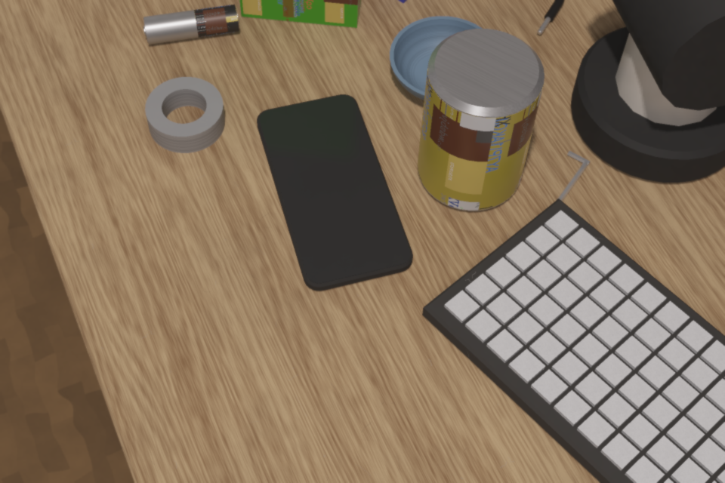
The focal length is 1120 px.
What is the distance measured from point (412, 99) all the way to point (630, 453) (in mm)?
311

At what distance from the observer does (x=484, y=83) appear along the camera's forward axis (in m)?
0.698

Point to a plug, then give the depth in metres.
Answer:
[550,14], 0.873 metres

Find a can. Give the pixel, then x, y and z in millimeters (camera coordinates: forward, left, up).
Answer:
(478,118), at (691, -71, 76)

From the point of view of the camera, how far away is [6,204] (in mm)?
1890

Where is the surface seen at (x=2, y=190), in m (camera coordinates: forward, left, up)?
(1.906, 0.612, 0.087)

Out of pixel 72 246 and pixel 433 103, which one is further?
pixel 72 246

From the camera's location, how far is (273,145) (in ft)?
2.613

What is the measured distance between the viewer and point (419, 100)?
2.732ft

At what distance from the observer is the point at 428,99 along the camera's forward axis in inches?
28.21

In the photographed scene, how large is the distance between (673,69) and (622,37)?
0.137 metres

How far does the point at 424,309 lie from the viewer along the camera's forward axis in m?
0.724

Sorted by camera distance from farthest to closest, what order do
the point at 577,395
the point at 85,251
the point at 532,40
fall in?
the point at 532,40 → the point at 85,251 → the point at 577,395

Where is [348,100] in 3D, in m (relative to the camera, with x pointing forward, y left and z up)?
(0.820, 0.010, 0.103)

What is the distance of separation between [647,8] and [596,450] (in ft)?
0.908

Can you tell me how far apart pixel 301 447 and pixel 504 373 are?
0.438 feet

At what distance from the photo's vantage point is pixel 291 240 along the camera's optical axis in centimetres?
75.9

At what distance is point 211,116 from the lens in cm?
79.5

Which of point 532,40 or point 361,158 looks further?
point 532,40
